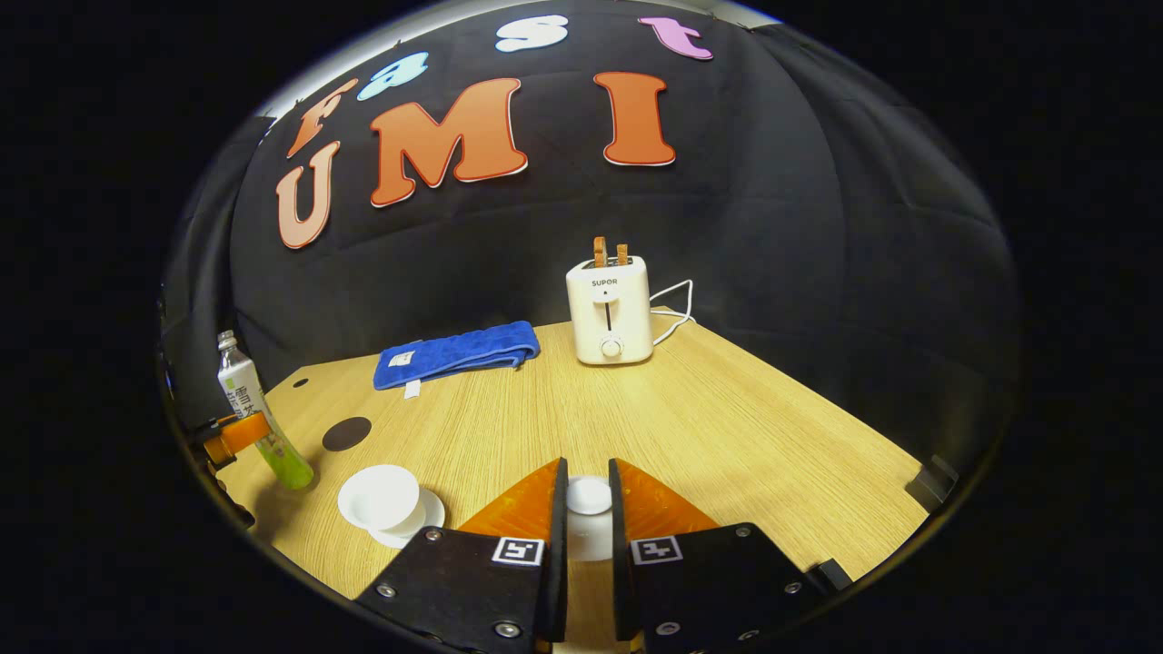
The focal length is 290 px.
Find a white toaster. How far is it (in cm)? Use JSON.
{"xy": [607, 289], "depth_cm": 41.3}
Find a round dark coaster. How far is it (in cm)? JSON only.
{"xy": [349, 430], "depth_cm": 31.8}
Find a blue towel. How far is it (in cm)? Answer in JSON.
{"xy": [498, 346], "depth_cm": 53.8}
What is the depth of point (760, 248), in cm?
58.2
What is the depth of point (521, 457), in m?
0.273
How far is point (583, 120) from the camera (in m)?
0.458
